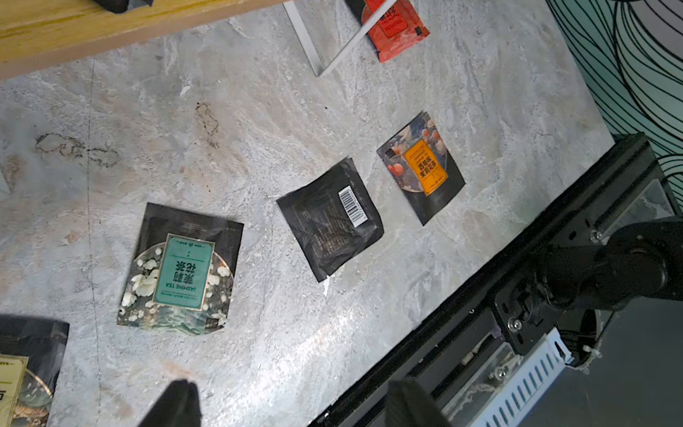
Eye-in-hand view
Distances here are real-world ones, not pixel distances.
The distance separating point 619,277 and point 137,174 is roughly 43.4 centimetres.
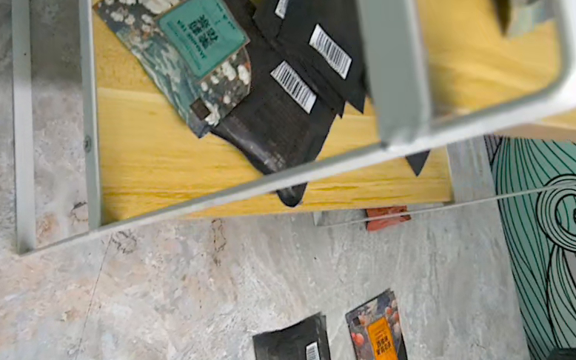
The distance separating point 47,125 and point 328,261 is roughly 29.7 centimetres.
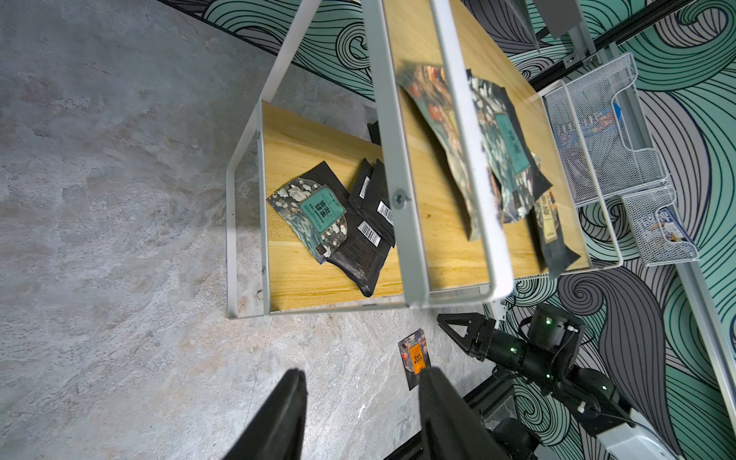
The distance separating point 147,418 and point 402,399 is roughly 39.0 centimetres.
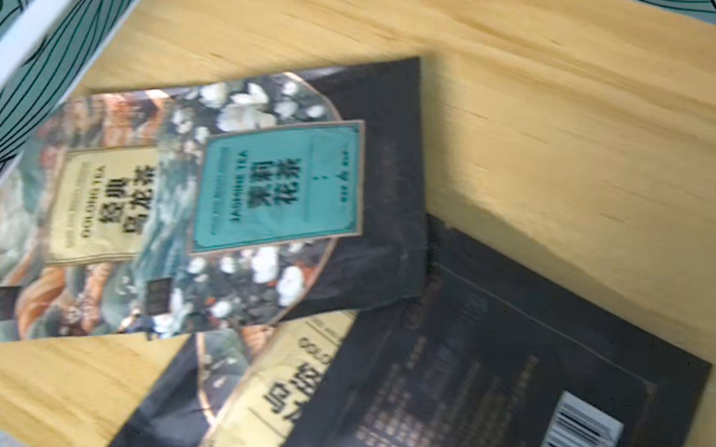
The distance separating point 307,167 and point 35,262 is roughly 8.6 centimetres.
